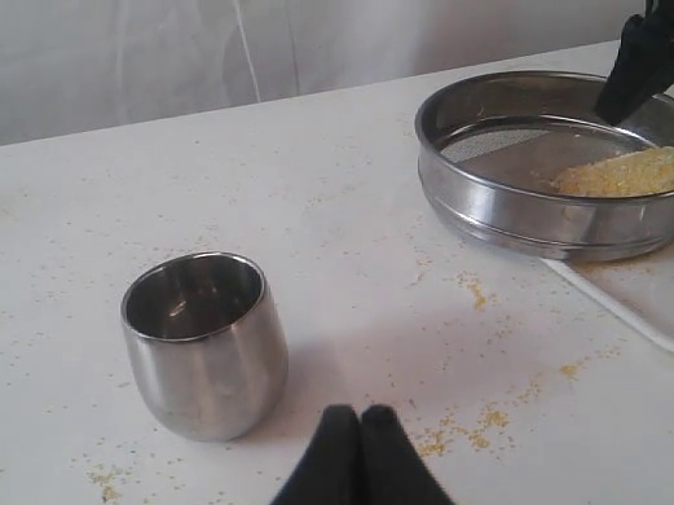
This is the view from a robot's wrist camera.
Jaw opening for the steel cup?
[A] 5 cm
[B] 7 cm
B
